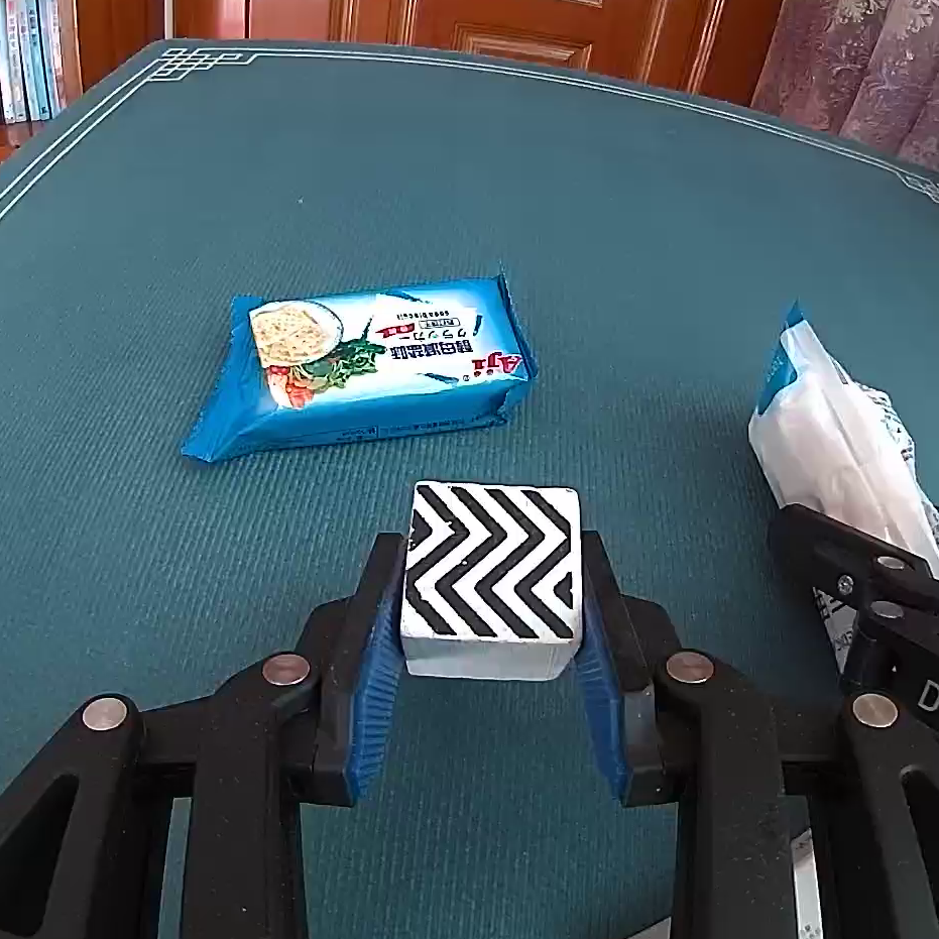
Tell me how long the blue packet at x=419, y=359 is, end to end.
A. 255 millimeters
B. 57 millimeters
C. 155 millimeters
D. 94 millimeters
D.
